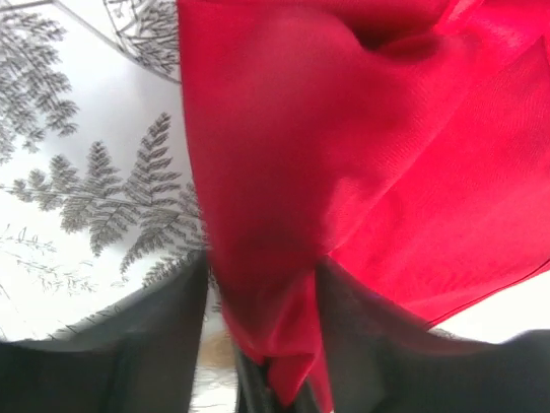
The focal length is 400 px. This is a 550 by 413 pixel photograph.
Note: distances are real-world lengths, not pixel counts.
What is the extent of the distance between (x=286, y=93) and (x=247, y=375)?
4.71 inches

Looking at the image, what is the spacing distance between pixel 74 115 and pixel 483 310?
0.257 metres

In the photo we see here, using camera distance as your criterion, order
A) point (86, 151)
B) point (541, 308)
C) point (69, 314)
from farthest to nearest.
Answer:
point (541, 308)
point (69, 314)
point (86, 151)

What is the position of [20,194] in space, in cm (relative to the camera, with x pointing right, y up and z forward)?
(-7.7, 0.4, 11.7)

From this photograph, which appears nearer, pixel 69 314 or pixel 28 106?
pixel 28 106

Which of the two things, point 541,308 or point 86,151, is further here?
point 541,308

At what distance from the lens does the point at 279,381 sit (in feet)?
0.543

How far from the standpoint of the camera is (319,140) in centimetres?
11.8

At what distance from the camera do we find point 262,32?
0.321ft

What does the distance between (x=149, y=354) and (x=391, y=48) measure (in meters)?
0.096

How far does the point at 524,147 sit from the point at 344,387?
11.9 centimetres

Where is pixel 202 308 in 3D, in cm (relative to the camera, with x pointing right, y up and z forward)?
(-2.6, -3.7, 14.1)

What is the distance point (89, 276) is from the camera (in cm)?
14.7

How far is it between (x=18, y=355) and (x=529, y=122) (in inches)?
6.55

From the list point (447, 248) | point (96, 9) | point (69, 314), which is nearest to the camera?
point (96, 9)

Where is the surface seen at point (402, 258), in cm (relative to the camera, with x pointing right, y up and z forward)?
(5.9, -2.4, 18.6)

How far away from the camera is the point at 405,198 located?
160mm

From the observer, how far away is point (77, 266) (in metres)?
0.142

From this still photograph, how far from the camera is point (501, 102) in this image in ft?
0.451

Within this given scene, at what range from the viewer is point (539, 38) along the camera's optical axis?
0.121 m

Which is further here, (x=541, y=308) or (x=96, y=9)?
(x=541, y=308)

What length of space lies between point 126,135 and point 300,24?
2.23 inches

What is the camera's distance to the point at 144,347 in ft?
0.243
